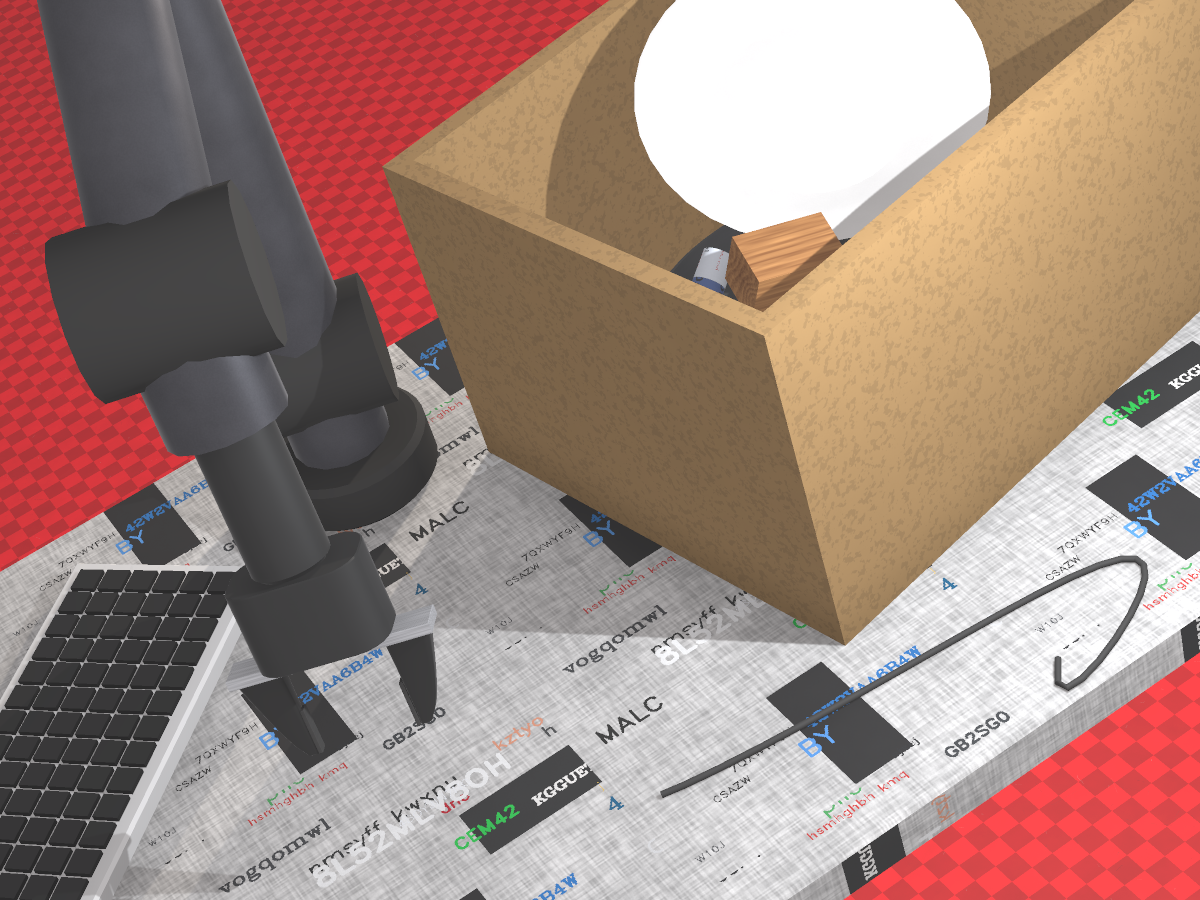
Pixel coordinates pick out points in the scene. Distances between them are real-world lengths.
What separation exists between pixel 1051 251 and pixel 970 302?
67 millimetres

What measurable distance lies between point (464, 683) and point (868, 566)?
0.238 metres

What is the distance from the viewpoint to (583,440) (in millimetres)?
1371

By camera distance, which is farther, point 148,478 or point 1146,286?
point 148,478

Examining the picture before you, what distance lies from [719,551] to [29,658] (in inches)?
16.66

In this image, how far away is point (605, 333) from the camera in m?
1.268

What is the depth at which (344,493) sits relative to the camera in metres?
1.438

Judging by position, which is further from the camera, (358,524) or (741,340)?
(358,524)

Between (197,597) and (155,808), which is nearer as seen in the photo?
(155,808)

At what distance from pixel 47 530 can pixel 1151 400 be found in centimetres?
196.3

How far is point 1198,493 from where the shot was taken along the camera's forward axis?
130.7cm

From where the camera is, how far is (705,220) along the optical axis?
5.005 feet

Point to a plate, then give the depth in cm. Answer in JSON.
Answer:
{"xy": [807, 104], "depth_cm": 135.4}

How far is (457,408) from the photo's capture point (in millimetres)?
1524

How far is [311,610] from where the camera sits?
1.142m

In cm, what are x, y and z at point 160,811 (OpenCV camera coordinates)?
(-24.4, 20.0, 132.2)

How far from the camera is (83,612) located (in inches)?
56.82

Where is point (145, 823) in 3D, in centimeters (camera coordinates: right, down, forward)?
(-25.0, 20.5, 131.2)
